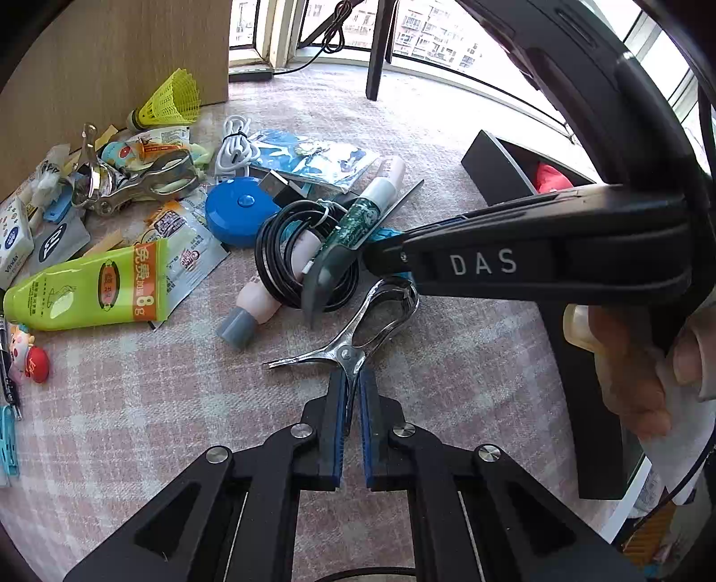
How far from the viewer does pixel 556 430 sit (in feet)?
0.487

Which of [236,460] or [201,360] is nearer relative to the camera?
[236,460]

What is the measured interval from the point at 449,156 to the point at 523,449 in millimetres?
269

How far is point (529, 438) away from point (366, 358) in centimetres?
12.9

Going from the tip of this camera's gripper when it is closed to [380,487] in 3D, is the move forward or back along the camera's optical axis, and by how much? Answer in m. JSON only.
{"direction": "back", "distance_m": 0.066}

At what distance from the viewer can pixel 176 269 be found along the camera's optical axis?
127 mm

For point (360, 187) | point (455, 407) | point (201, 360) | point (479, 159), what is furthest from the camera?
point (479, 159)

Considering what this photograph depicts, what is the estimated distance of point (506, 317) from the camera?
17.5 centimetres

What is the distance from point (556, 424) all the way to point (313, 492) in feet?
0.583

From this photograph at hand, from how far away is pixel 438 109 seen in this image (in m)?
0.298

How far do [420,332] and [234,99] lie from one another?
29.3cm

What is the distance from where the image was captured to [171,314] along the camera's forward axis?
0.123 meters

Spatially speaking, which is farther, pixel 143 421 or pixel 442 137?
pixel 442 137

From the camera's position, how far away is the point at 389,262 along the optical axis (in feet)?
0.437

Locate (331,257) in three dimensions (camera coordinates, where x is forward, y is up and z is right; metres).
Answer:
(0.124, 0.021, -0.010)

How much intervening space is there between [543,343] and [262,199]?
22.3 centimetres

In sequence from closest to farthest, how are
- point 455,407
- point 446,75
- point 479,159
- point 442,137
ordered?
1. point 455,407
2. point 479,159
3. point 442,137
4. point 446,75

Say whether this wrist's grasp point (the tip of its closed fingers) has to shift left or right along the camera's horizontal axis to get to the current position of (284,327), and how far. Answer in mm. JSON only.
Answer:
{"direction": "left", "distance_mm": 35}

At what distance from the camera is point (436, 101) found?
12.27 inches

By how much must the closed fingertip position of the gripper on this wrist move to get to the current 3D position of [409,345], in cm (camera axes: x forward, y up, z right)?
(1.8, 1.2, 3.1)

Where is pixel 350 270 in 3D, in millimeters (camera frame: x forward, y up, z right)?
(141, 17, -2)

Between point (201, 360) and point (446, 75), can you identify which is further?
point (446, 75)

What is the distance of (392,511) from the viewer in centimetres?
11.0

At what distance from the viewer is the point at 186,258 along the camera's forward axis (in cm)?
13.0

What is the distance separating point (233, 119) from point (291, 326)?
178 millimetres

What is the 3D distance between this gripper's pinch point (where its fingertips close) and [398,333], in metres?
0.037

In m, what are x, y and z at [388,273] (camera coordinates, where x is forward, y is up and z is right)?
(0.142, 0.016, 0.018)
